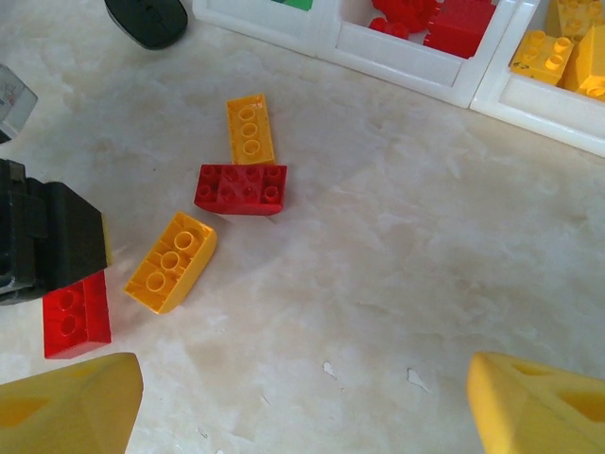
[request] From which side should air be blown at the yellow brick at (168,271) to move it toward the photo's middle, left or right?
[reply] left
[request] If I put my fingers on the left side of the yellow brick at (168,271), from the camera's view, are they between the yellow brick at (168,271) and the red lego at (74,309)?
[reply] yes
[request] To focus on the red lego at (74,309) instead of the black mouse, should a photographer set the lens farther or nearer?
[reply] nearer
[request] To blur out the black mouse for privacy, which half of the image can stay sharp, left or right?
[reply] right
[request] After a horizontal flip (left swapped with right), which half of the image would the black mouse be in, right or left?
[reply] right
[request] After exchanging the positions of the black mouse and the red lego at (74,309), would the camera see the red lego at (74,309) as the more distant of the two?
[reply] yes
